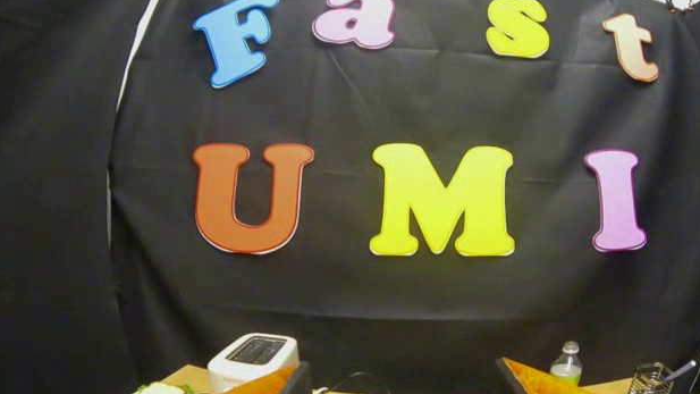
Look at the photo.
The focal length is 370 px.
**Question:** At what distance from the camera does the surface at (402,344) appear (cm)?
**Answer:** That's 75.9 cm.

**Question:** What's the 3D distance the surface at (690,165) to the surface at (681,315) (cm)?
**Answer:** My estimate is 45.0 cm.

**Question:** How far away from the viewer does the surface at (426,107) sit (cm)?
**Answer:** 83.6 cm, roughly.

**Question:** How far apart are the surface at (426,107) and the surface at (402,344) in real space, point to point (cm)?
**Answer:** Somewhere around 63.7 cm.

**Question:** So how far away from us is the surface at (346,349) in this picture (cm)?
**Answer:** 77.4 cm from the camera.

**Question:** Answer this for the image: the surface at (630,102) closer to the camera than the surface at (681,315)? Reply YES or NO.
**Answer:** NO

